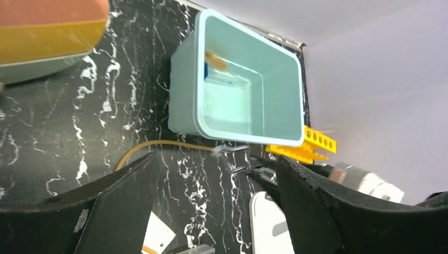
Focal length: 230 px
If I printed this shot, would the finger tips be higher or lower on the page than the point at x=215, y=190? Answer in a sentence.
In the shot, the finger tips appear higher than the point at x=215, y=190.
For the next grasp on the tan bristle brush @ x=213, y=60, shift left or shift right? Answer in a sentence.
Relative to the end effector, the tan bristle brush @ x=213, y=60 falls on the left.
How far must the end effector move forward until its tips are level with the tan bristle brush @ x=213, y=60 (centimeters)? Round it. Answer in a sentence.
Looking down the gripper's axis, the fingertips are behind the tan bristle brush @ x=213, y=60 by 35 cm.
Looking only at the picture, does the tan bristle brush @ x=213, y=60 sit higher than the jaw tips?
Yes.
